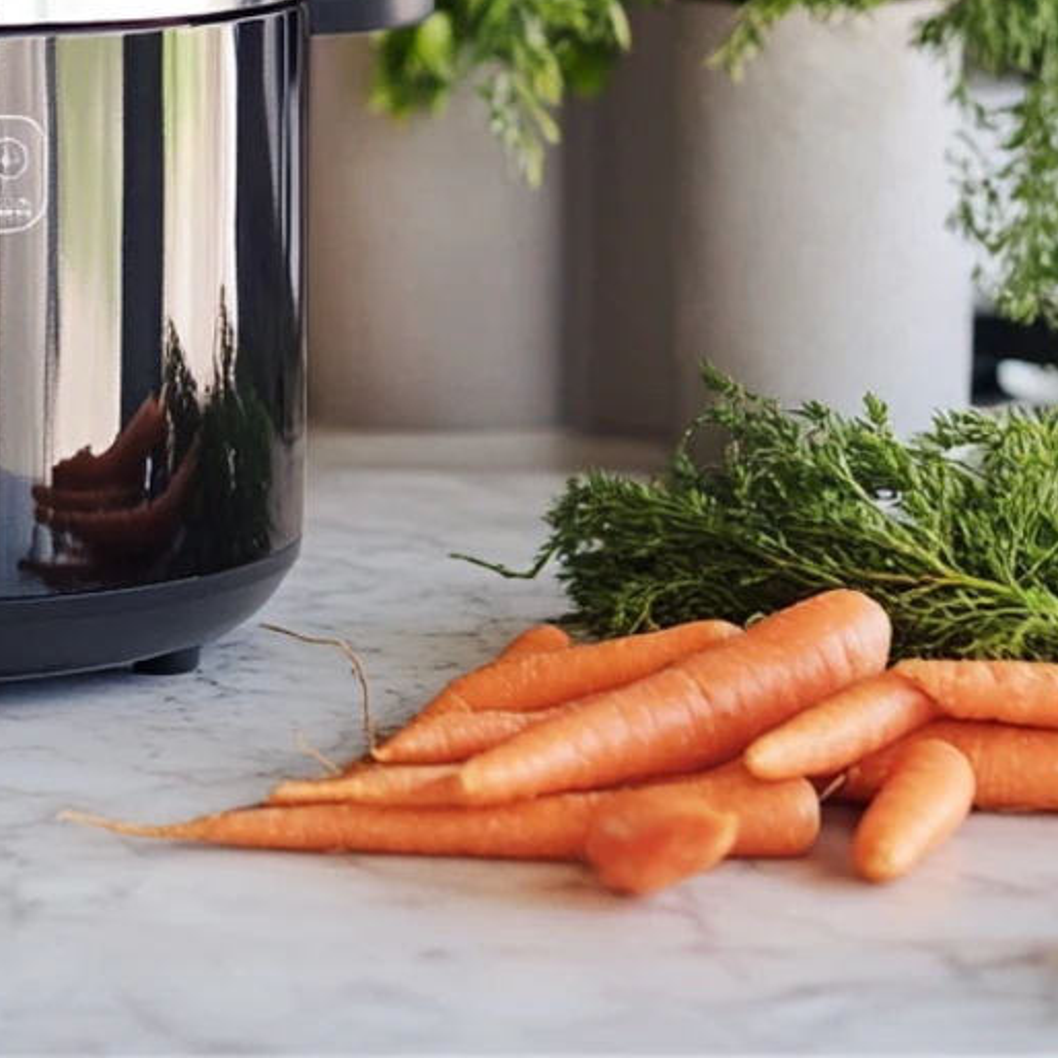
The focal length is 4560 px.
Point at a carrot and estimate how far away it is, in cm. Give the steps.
Position in the image: (505, 822)
Endpoints: (68, 814), (816, 807)
Size in the image = √((816 − 68)² + (814 − 807)²) = 748 px
True size ≈ 19.5 cm
Distance from the camera = focal length × true size ÷ size in the image = 4560 × 19.5 ÷ 748 = 118.9 cm
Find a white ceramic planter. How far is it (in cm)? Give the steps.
Position in the image: (818, 215)
Endpoints: (789, 17), (853, 406)
Size in the image = √((853 − 789)² + (406 − 17)²) = 394 px
True size ≈ 13.4 cm
Distance from the camera = focal length × true size ÷ size in the image = 4560 × 13.4 ÷ 394 = 155.1 cm
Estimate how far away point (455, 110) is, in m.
1.641
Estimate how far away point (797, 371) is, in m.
1.561
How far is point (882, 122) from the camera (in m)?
1.536
